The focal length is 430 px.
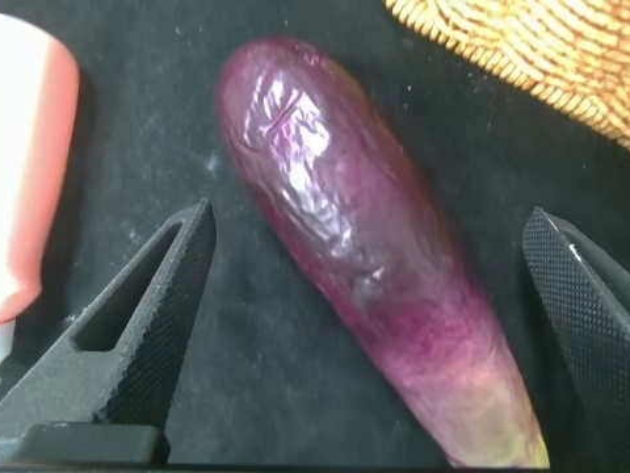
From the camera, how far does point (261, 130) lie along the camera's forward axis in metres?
0.108

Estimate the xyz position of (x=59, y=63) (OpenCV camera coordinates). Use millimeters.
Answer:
(-80, -55, 139)

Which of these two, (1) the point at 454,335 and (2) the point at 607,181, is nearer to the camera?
(1) the point at 454,335

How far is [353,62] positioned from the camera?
0.139 meters

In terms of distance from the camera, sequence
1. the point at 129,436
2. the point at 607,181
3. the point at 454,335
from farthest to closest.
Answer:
the point at 607,181
the point at 454,335
the point at 129,436

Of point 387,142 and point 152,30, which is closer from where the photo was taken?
point 387,142

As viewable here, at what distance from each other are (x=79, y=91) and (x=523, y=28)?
0.470 feet

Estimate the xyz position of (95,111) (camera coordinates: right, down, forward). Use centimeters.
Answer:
(-7.6, -4.3, 15.1)

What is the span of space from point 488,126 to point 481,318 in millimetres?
63

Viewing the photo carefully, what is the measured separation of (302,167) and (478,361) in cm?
6.4

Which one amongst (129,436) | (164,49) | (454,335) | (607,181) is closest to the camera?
(129,436)

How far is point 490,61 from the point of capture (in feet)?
0.421

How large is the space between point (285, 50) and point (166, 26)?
6.3 cm

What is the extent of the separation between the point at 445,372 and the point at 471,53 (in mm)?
96

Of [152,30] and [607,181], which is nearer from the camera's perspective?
[607,181]

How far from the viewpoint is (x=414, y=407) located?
0.365 ft

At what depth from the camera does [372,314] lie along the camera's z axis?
103 mm

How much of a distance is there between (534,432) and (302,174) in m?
0.091

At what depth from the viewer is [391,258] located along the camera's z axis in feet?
0.326

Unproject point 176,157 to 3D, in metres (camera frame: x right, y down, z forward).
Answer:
(-0.046, -0.027, 0.147)

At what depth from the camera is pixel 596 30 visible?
0.313 feet

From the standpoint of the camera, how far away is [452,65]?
134 millimetres

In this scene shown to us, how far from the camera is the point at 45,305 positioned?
5.97 inches
